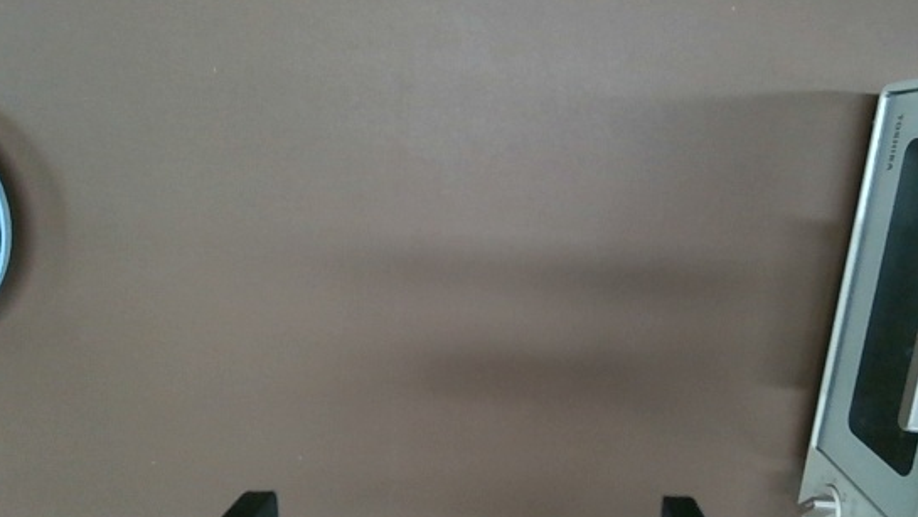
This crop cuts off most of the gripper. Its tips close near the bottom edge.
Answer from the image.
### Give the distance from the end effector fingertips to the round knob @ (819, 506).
44.1 centimeters.

